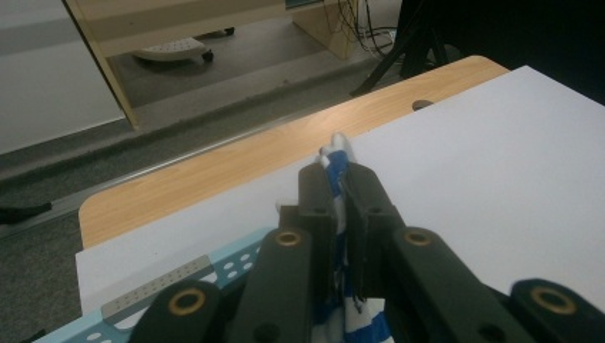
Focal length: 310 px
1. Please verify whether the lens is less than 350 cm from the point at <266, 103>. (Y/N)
Y
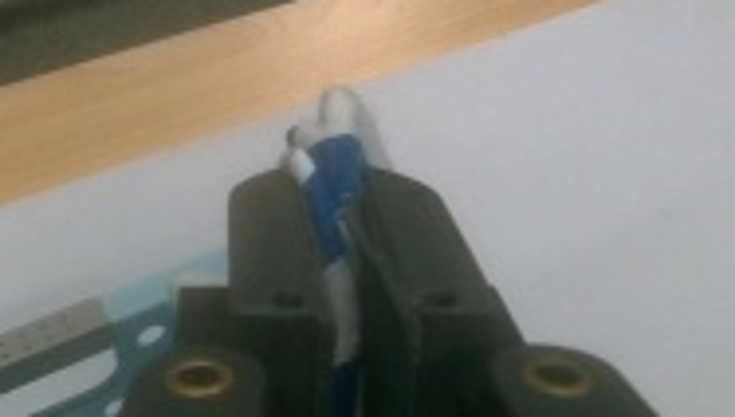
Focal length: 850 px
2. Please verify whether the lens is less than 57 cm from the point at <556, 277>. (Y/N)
Y
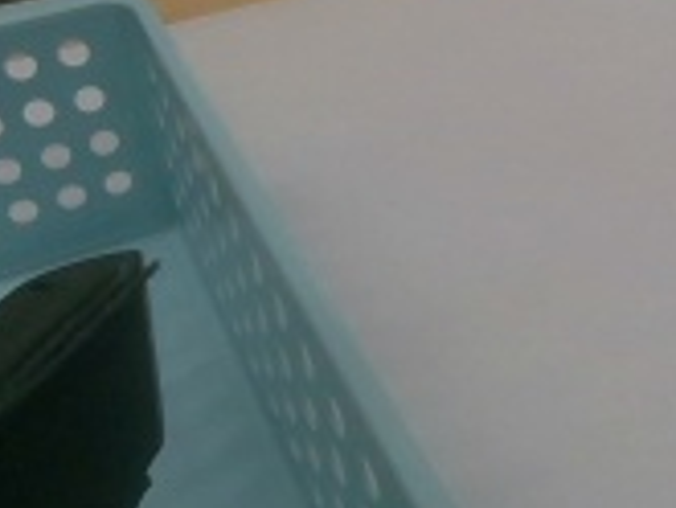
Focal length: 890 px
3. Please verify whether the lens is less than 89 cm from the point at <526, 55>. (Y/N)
Y
